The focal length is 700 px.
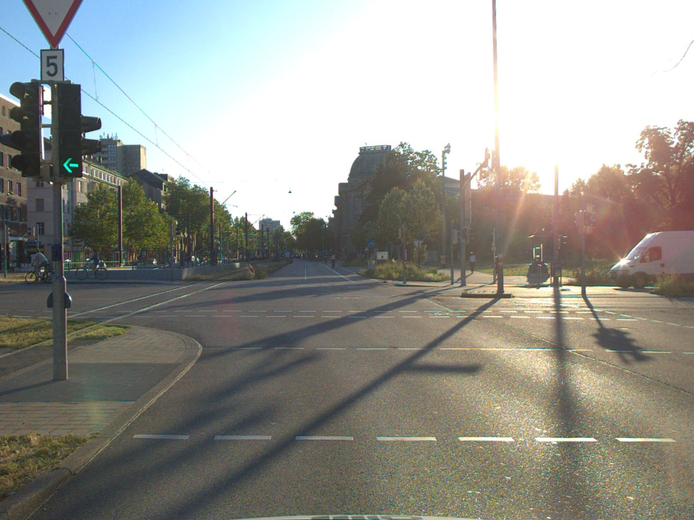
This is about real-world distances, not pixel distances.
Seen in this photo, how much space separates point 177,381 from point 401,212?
159ft

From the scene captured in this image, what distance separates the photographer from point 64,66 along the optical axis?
27.7ft

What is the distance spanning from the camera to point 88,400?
7389 mm

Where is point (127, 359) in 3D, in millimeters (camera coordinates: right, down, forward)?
(-3269, 1404, 10345)

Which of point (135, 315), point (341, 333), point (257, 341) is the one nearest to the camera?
point (257, 341)

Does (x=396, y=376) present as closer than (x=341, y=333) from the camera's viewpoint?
Yes

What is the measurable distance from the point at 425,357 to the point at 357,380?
7.80ft

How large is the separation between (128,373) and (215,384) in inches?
55.7

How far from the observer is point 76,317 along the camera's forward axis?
708 inches

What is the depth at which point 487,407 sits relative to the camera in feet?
23.4

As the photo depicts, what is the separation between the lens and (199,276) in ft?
150

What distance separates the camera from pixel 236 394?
7734mm

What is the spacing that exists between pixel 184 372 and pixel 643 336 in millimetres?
9697

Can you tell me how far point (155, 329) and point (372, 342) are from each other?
16.1 feet

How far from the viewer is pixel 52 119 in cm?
849

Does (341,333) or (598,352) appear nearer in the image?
(598,352)

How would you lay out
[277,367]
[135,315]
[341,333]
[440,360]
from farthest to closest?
[135,315]
[341,333]
[440,360]
[277,367]

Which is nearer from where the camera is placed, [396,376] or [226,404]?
[226,404]

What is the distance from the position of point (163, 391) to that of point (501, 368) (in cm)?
468

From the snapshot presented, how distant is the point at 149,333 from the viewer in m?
13.9

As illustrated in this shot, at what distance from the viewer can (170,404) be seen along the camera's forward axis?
7.23m

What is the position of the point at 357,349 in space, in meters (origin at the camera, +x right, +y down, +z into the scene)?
(0.16, 1.42, 11.57)

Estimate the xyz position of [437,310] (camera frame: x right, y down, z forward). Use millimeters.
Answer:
(2551, 1373, 19967)
